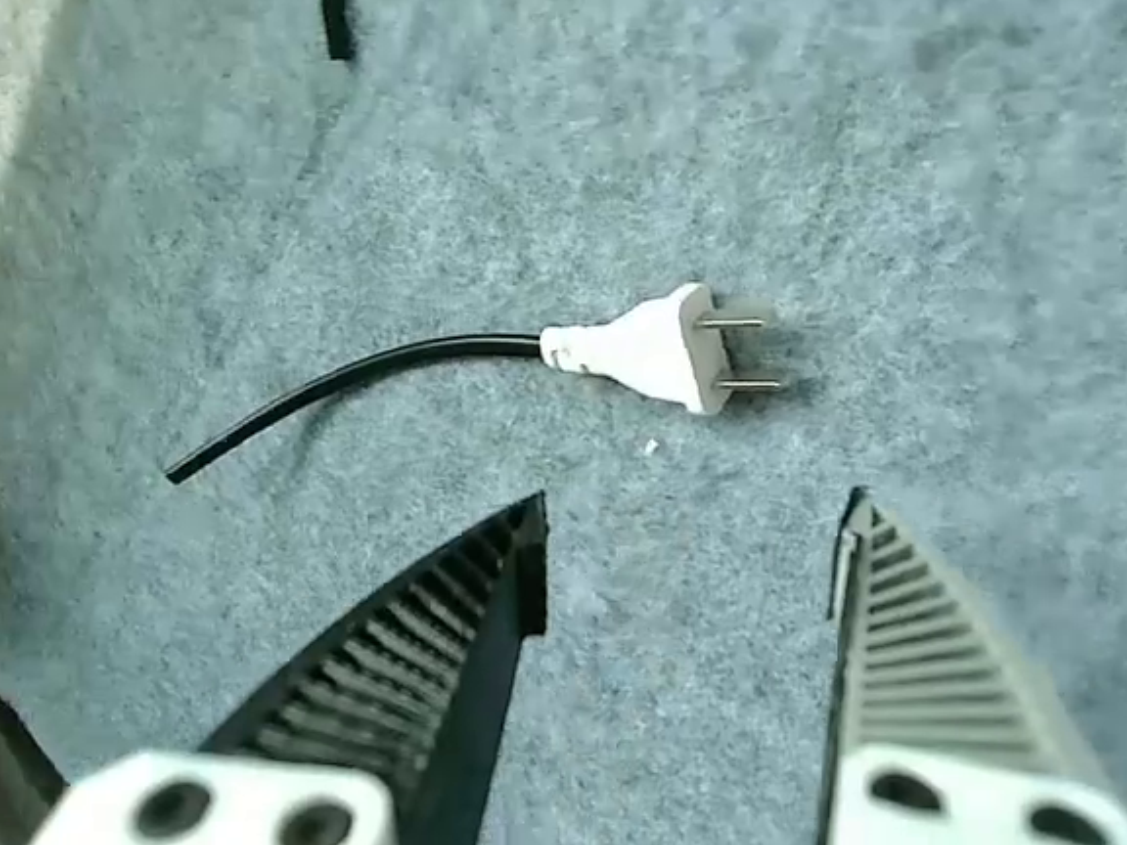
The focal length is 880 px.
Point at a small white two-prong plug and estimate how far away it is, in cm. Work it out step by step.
Pixel: (662, 349)
Opposite edges: (644, 301), (676, 402)
Apparent size = √((676 - 644)² + (402 - 301)²) = 106 px
True size ≈ 2.0 cm
Depth = focal length · true size / apparent size = 880 · 2.0 / 106 = 16.6 cm
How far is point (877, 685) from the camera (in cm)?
8.6
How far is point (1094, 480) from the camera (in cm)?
14.6
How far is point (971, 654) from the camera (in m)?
0.091
